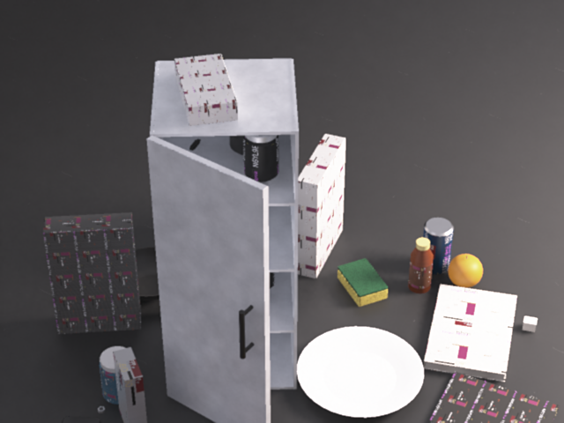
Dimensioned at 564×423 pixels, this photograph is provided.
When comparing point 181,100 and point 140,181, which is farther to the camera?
point 140,181

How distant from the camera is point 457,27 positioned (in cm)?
386.1

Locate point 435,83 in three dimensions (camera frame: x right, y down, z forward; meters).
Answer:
(0.427, -0.356, 3.623)

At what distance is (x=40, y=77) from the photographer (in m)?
3.65

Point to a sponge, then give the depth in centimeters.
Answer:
(362,282), 291.4 centimeters

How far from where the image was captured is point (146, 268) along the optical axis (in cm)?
299.1

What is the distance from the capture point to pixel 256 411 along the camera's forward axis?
2.52m

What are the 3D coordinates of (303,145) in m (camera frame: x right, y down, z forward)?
(0.056, -0.171, 3.388)

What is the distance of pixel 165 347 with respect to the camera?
8.520ft

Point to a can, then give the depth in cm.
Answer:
[439,242], 292.2 cm

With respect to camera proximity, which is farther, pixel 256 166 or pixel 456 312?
pixel 456 312

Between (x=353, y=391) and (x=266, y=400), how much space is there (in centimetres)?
27.5

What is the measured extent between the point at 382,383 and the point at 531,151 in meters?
0.94

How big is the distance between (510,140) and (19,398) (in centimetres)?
146.3

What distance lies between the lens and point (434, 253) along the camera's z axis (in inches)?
115.84

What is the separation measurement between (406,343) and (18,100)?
1389 millimetres

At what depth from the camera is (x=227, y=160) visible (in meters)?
2.51

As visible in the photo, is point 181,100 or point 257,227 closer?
point 257,227

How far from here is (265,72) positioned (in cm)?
245.5
